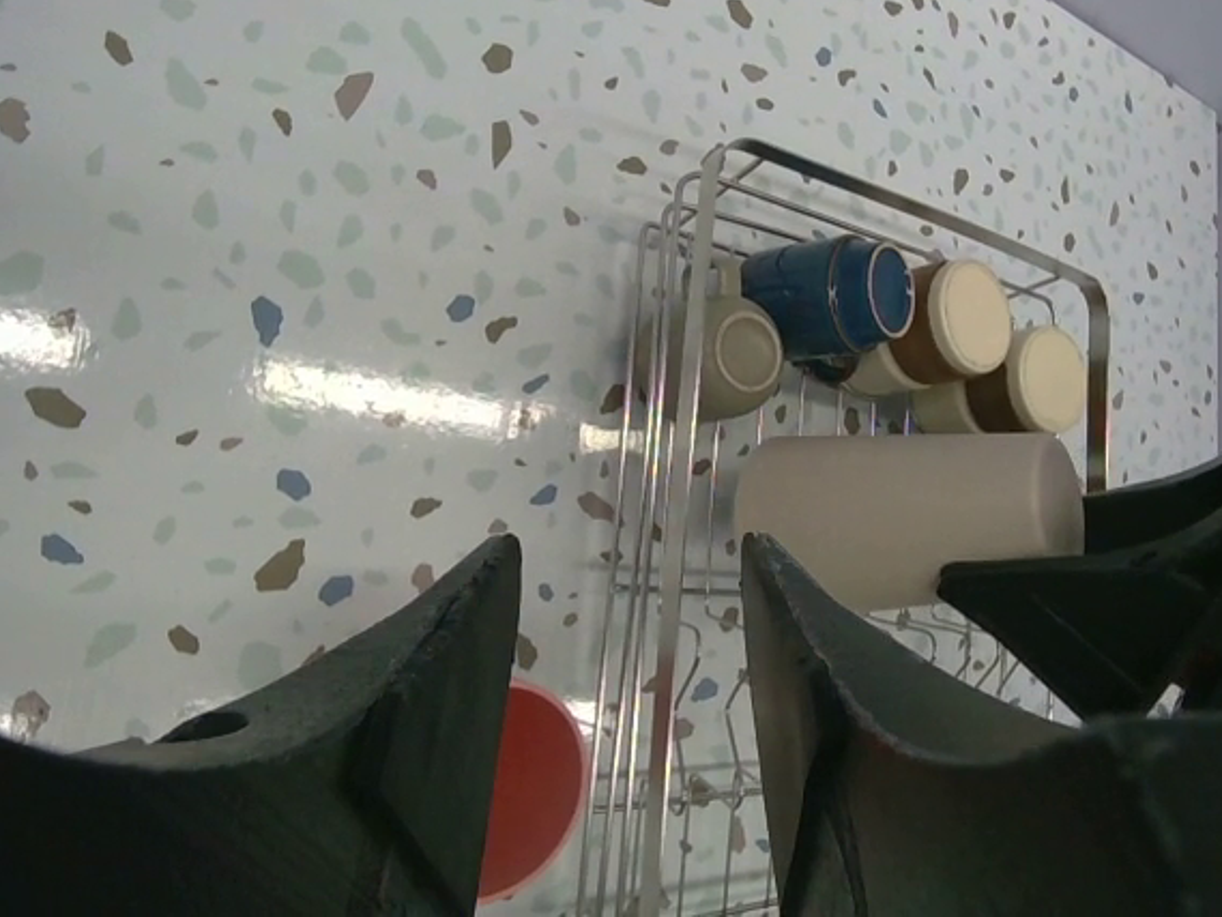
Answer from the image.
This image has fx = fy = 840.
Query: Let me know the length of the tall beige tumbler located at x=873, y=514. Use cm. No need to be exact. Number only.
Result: 14
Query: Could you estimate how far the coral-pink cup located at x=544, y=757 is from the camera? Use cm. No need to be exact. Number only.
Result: 33
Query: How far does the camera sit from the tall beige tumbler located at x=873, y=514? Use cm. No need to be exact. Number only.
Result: 34
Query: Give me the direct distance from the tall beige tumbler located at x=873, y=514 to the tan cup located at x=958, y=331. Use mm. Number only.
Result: 156
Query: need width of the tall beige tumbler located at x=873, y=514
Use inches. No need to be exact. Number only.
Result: 3
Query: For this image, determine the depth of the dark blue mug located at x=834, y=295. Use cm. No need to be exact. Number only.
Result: 42
